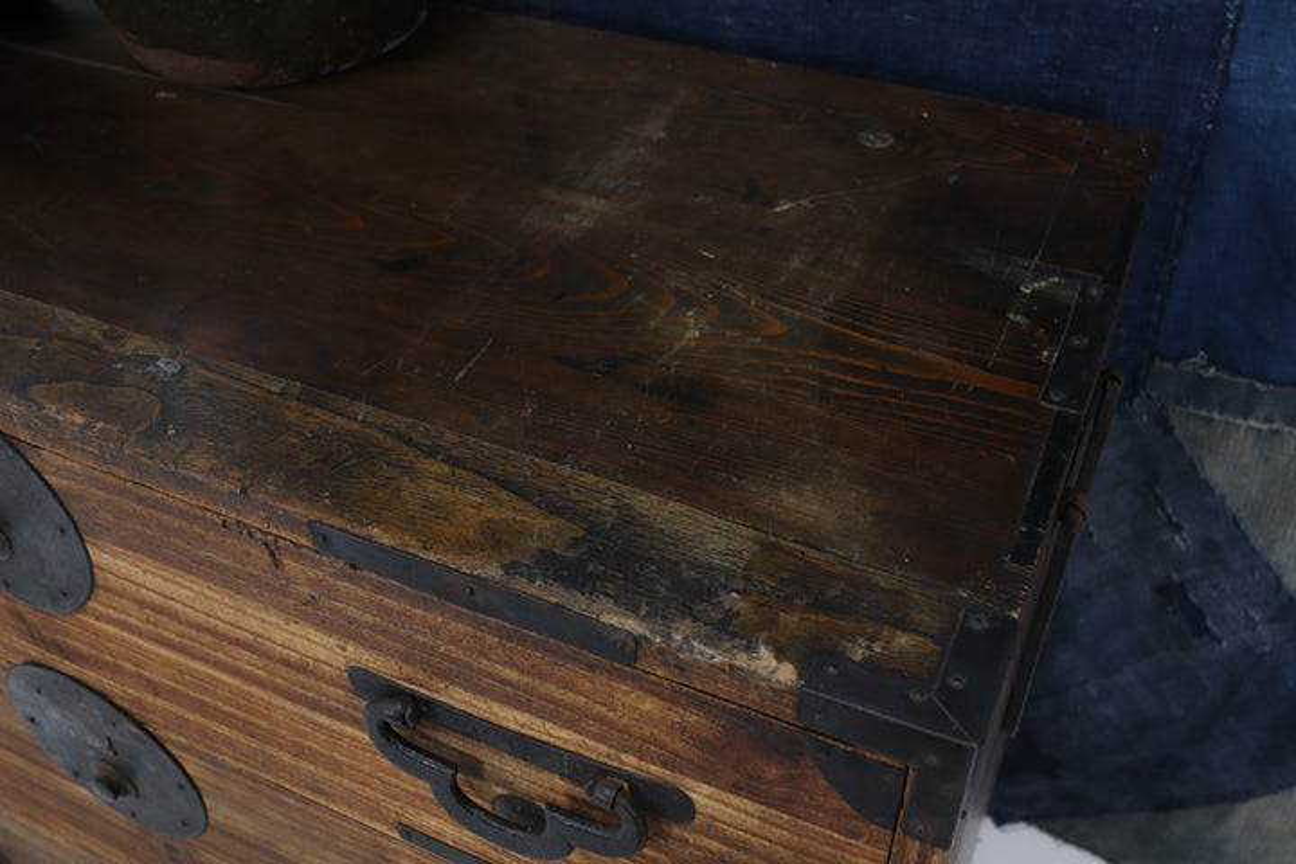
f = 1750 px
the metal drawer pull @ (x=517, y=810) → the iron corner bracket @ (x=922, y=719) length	202 mm
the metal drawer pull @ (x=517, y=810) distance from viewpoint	700 mm
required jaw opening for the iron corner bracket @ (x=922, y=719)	71 mm
